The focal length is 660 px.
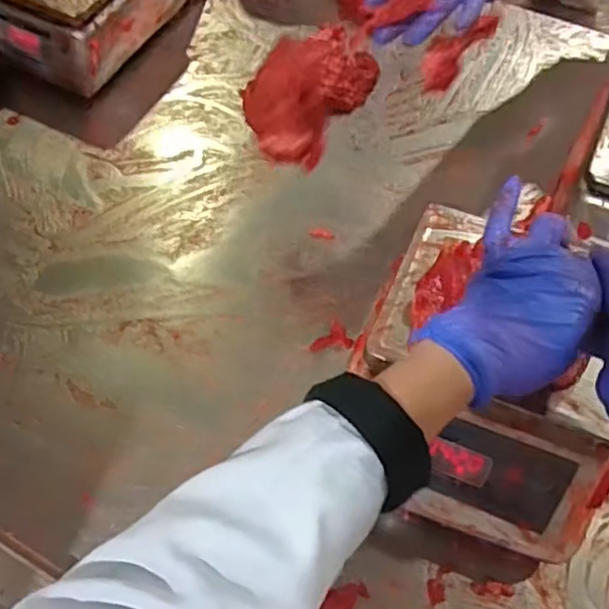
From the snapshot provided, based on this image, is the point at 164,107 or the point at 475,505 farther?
the point at 164,107

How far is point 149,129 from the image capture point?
0.883 m

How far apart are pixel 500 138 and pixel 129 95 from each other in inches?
19.16

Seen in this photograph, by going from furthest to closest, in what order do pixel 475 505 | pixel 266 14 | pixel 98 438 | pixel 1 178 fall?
pixel 266 14 → pixel 1 178 → pixel 98 438 → pixel 475 505

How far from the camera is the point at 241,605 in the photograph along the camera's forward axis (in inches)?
11.39

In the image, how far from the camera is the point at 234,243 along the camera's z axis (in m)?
0.779

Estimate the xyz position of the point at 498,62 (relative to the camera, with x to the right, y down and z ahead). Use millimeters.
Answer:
(257, -318, 915)

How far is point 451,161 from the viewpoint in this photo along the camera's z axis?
0.827 meters

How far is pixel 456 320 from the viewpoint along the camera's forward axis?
1.308 ft

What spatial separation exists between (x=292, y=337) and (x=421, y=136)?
332 mm

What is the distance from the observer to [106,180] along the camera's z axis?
32.84 inches

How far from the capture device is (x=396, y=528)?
1.921 feet

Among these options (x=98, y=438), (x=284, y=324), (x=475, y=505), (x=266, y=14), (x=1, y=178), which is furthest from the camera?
(x=266, y=14)

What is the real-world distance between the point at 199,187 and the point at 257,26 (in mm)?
298

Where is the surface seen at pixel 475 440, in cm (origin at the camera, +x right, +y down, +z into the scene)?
(13.9, 11.1, 53.4)

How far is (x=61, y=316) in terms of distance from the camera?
2.366 feet

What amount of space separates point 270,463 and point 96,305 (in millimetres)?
473

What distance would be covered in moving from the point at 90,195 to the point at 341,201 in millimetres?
306

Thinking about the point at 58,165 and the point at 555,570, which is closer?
the point at 555,570

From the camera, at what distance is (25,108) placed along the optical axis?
35.08 inches

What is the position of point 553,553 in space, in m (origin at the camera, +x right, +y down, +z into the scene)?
(0.204, 0.204, 0.534)

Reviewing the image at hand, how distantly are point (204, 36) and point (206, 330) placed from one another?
46.8cm
